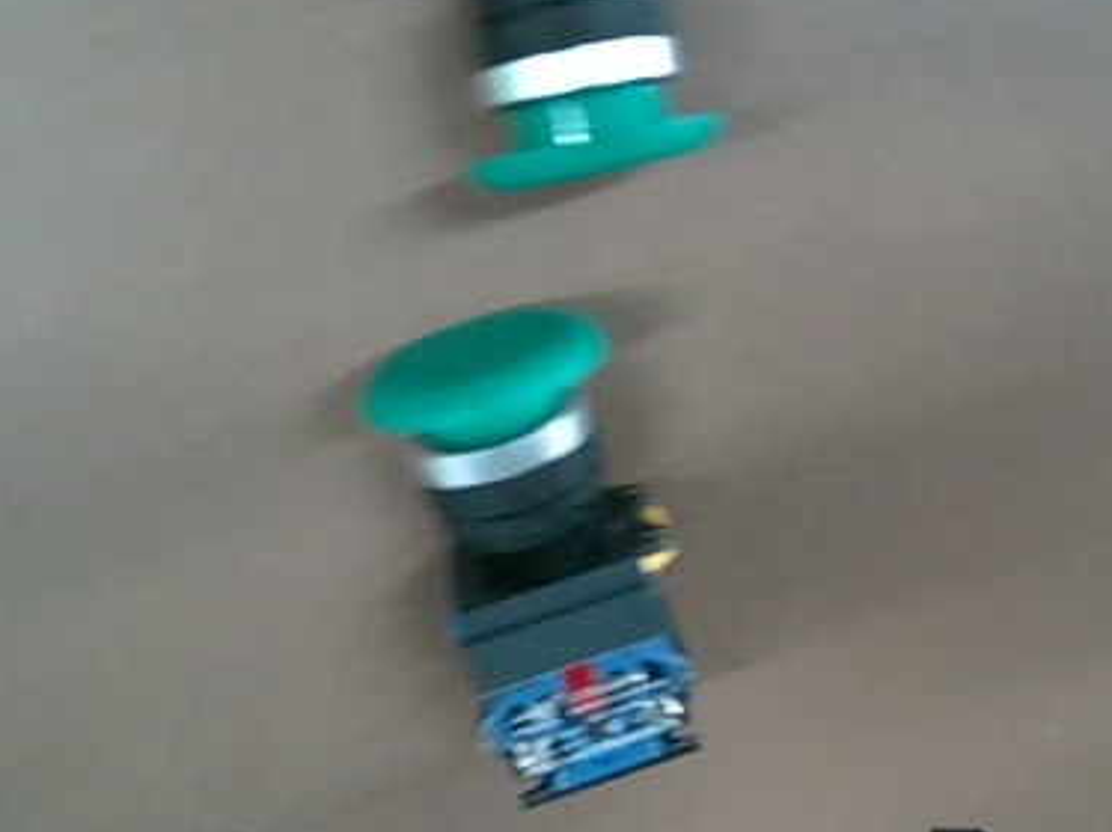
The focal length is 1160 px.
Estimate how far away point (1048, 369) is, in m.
0.222
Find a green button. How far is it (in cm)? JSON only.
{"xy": [492, 378], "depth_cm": 18.2}
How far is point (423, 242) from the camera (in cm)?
19.4
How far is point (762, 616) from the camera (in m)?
0.225
